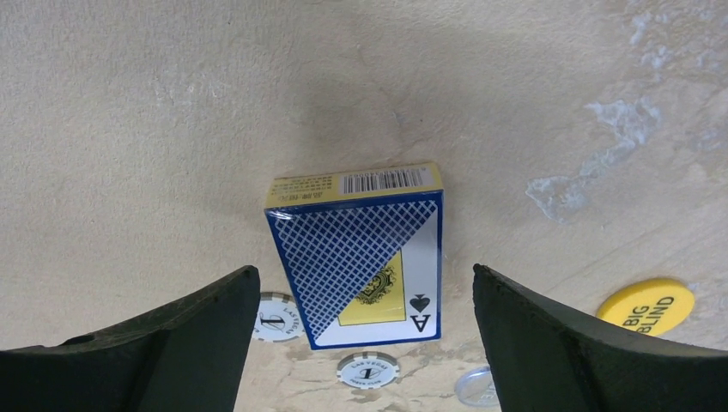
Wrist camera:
Give the lateral move that would center the gripper on the yellow BIG BLIND button located at (648,308). Reply in plain English.
Answer:
The lateral move that lines the hand up with the yellow BIG BLIND button located at (648,308) is 15.6 centimeters to the right.
What forward advance puts the fingertips level with the yellow BIG BLIND button located at (648,308)? Reply in plain English.
Answer:
The forward distance from the fingertips along the tool axis to the yellow BIG BLIND button located at (648,308) is 1.8 centimeters.
